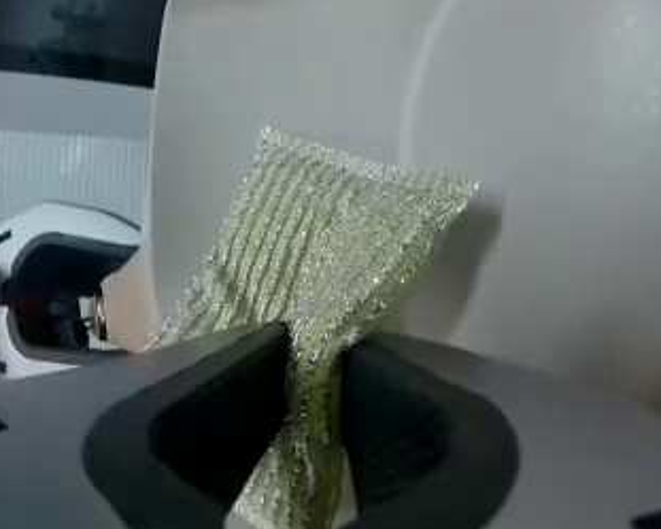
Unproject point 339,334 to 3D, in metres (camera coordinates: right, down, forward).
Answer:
(0.003, 0.022, 0.106)

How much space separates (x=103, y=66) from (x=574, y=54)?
0.278 metres

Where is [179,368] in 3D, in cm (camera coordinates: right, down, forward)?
(-3.7, 2.8, 7.9)

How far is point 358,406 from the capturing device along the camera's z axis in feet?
0.338

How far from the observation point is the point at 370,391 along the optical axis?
95mm

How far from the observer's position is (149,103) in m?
0.208

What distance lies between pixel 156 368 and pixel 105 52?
0.230m

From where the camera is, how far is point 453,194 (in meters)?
0.105

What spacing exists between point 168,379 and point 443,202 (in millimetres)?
96

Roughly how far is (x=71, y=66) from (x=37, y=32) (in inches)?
1.38

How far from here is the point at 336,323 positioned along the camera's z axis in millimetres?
107

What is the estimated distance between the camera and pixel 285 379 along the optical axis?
0.112 m

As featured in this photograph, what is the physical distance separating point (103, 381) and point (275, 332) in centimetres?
5.3

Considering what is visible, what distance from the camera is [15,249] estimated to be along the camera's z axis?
136 millimetres

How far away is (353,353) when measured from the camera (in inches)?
3.93

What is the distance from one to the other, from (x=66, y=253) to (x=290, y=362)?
0.467ft

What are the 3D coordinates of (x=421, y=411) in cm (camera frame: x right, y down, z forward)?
(2.1, 3.5, 7.6)

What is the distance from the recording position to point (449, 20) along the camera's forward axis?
0.099 meters
